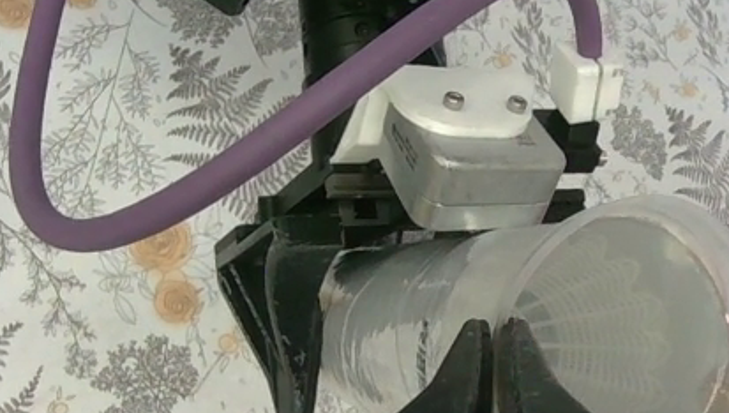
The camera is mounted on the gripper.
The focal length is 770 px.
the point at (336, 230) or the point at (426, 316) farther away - The point at (336, 230)
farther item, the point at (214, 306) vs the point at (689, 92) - The point at (689, 92)
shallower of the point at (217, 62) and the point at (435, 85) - The point at (435, 85)
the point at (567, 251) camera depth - 15.9cm
